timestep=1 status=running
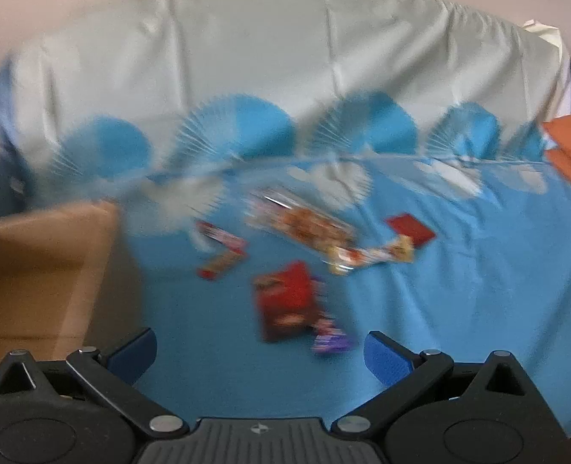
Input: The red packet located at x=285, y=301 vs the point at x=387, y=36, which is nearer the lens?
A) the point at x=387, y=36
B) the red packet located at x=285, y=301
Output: B) the red packet located at x=285, y=301
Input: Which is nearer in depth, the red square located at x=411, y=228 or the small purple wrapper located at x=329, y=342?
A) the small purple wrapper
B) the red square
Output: A) the small purple wrapper
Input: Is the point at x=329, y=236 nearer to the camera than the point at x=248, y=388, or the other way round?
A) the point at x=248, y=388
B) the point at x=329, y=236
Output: A) the point at x=248, y=388
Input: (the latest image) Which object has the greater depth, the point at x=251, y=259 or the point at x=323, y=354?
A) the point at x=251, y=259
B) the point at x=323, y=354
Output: A) the point at x=251, y=259
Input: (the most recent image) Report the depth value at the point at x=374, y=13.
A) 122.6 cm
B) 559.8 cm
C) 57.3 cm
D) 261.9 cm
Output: C) 57.3 cm
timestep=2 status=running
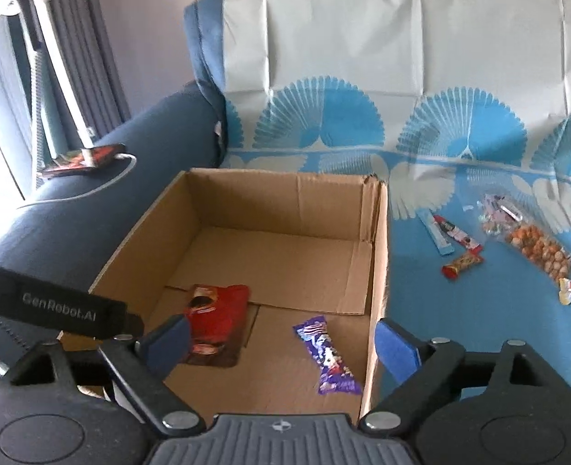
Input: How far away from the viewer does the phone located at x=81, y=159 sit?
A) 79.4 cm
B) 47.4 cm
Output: B) 47.4 cm
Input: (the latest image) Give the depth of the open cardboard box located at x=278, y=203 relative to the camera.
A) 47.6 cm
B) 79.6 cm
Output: A) 47.6 cm
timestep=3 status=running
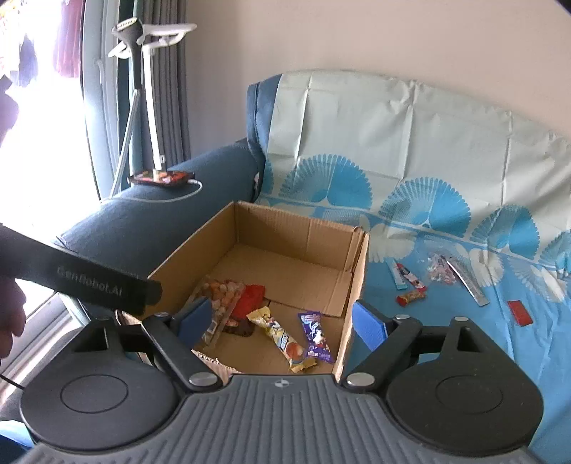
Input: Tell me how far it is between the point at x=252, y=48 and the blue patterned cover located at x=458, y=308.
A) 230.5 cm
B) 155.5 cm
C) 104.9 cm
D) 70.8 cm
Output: C) 104.9 cm
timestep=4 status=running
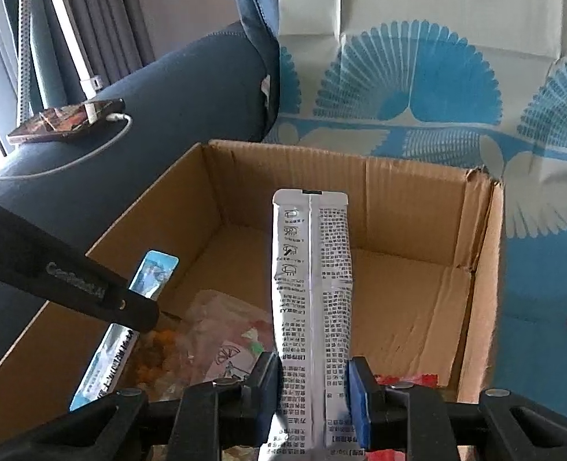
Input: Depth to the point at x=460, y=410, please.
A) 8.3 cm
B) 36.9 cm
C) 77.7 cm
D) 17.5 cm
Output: A) 8.3 cm
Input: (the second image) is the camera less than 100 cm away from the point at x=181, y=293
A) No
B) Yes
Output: B) Yes
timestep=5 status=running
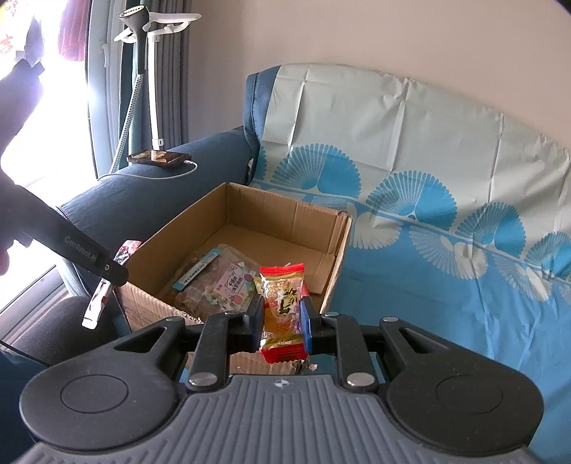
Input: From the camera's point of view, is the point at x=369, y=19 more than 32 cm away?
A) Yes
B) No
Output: A) Yes
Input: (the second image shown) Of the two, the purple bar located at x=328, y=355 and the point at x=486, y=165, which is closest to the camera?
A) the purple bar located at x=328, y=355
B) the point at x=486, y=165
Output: A) the purple bar located at x=328, y=355
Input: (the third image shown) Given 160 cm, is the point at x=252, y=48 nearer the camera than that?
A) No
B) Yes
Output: B) Yes
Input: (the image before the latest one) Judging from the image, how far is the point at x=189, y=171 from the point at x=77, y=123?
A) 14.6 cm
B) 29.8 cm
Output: A) 14.6 cm
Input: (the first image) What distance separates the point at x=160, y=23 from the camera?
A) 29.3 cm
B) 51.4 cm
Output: B) 51.4 cm
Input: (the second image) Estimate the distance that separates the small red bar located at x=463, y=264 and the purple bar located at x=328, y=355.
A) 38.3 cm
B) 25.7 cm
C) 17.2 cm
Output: B) 25.7 cm
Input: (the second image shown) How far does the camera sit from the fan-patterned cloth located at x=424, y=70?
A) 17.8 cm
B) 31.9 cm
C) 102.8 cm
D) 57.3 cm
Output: D) 57.3 cm
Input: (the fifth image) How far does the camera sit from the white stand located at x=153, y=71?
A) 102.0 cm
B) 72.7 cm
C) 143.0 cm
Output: B) 72.7 cm
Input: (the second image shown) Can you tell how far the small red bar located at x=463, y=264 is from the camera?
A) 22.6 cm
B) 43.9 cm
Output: B) 43.9 cm
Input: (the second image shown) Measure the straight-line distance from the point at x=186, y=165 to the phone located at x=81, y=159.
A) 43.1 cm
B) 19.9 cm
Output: B) 19.9 cm
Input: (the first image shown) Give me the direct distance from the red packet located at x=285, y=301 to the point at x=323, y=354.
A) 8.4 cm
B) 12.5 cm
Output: A) 8.4 cm
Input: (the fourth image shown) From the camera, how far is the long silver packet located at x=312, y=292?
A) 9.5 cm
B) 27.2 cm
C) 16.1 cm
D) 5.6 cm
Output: C) 16.1 cm
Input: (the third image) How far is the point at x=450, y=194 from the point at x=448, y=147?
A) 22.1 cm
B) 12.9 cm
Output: B) 12.9 cm
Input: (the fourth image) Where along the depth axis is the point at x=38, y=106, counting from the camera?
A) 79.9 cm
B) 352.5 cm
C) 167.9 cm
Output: A) 79.9 cm
